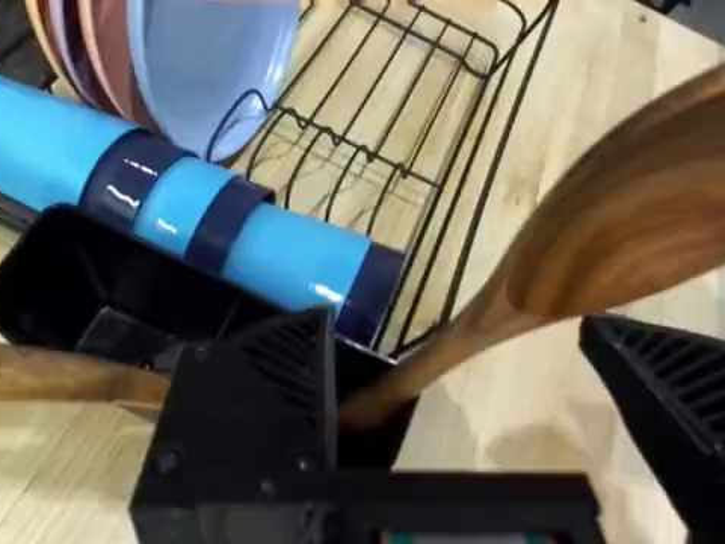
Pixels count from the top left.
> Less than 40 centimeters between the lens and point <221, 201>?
yes
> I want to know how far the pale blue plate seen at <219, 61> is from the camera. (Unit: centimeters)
34.6
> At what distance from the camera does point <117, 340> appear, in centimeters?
27.3
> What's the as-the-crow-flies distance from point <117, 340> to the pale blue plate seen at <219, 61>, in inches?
7.3
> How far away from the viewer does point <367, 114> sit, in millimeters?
447
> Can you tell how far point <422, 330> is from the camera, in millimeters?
368
